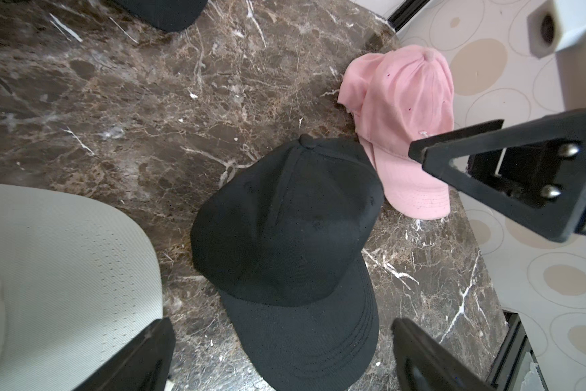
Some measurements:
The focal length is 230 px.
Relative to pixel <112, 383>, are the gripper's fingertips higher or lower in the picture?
Higher
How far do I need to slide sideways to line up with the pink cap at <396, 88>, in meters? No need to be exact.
0.16 meters to the right
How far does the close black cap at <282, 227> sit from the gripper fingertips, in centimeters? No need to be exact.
About 7 centimeters
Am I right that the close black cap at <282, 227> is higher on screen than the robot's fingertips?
Yes
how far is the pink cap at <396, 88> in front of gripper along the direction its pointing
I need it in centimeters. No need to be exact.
About 28 centimeters
